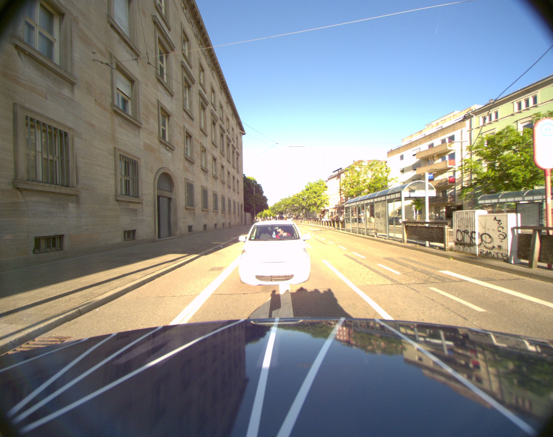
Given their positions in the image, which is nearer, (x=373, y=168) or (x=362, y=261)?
(x=362, y=261)

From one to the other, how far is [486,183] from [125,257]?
34271mm

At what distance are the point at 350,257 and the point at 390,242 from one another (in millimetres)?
4232

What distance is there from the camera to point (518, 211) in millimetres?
14258

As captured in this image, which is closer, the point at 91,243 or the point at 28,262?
the point at 28,262

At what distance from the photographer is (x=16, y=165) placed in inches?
218

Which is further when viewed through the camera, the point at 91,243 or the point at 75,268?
the point at 91,243

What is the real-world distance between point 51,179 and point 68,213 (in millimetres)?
1258

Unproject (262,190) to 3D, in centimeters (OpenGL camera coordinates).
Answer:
(-489, 958, -6096)

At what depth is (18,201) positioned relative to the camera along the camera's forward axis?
18.3 feet

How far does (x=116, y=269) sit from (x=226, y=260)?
3591mm

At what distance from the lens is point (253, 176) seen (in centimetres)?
6176

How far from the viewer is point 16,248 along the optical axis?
551cm

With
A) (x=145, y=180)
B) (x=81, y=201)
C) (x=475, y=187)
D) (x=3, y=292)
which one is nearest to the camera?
(x=3, y=292)

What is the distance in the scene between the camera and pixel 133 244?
9.89 meters

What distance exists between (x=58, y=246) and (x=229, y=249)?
6431 mm

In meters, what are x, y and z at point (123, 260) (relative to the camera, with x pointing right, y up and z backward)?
(-5.91, -1.53, -7.46)

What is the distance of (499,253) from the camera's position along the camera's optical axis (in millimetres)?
5431

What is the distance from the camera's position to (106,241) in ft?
27.5

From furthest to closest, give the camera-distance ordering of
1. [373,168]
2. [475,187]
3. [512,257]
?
[373,168]
[475,187]
[512,257]

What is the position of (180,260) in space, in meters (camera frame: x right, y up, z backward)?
(-3.85, -1.59, -7.73)

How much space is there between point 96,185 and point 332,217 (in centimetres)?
6549

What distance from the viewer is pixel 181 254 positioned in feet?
29.0
